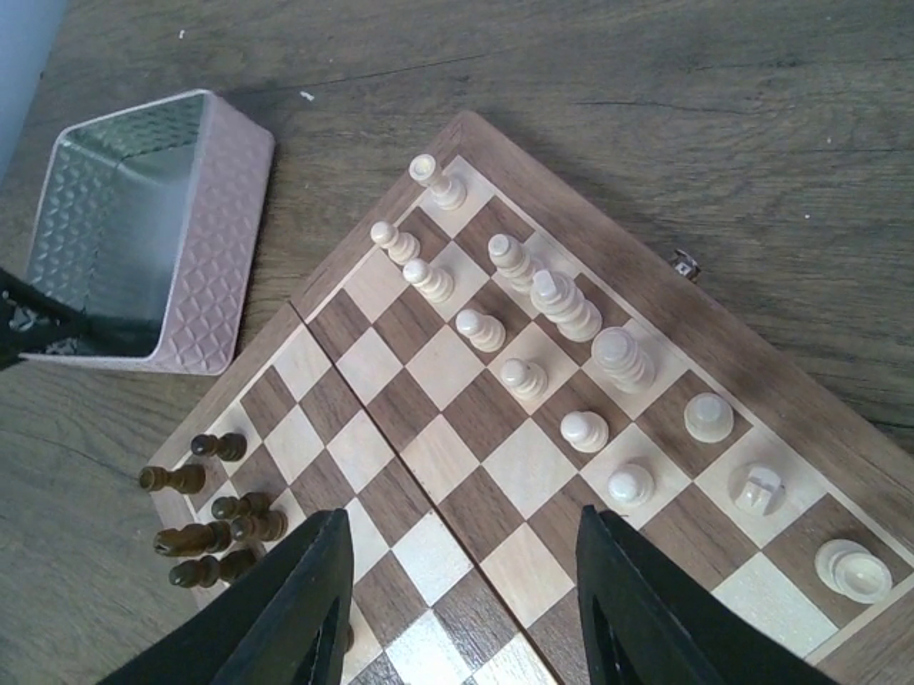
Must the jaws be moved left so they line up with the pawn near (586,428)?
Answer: nope
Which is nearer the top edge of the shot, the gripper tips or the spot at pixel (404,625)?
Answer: the gripper tips
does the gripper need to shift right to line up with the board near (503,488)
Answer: yep
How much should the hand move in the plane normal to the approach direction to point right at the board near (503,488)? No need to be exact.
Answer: 2 centimetres right / 8 centimetres down
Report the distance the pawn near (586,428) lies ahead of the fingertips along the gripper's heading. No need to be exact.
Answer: 10 centimetres
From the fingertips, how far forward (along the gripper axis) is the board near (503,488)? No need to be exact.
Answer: 12 centimetres
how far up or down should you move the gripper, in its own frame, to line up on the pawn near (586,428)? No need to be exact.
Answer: 4 centimetres down
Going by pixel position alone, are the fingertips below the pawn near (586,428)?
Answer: yep
